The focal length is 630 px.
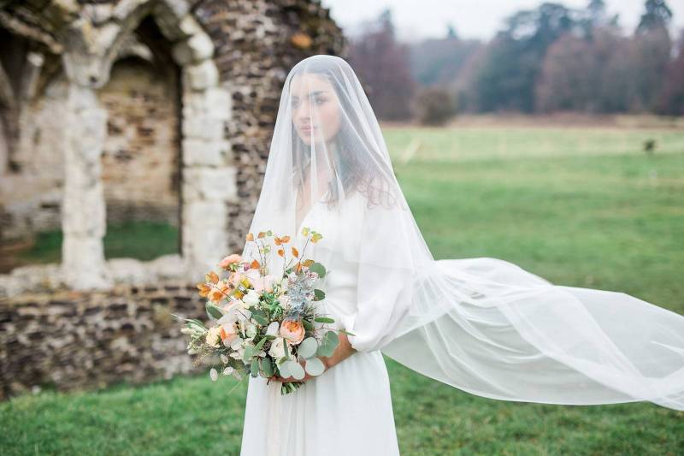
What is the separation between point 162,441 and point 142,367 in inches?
83.1

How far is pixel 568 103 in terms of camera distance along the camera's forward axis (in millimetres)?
38844

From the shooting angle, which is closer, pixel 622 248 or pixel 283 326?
pixel 283 326

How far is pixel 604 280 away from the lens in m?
10.0

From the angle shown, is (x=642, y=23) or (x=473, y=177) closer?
(x=473, y=177)

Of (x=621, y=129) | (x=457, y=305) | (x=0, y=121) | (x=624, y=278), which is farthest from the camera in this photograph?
(x=621, y=129)

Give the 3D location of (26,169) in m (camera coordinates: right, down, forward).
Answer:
(-6.29, -1.16, 12.51)

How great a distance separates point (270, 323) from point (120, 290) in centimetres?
465

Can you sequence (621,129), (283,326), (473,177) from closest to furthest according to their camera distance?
1. (283,326)
2. (473,177)
3. (621,129)

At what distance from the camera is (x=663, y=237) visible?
44.8 ft

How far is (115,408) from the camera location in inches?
203

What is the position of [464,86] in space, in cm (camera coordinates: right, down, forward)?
(922, -1060, 4719)

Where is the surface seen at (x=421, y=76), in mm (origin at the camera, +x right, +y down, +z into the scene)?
(6849, -12966, 53781)

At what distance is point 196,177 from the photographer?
699 cm

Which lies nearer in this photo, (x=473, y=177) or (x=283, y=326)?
(x=283, y=326)

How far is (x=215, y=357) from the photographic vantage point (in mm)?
6461

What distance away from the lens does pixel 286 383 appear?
225cm

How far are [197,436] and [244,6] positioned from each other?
15.1 ft

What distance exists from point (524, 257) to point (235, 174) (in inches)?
265

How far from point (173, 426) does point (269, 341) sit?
9.95 ft

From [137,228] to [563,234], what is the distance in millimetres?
9525

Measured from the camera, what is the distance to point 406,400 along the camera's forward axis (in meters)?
5.26

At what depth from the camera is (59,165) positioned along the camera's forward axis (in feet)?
42.7
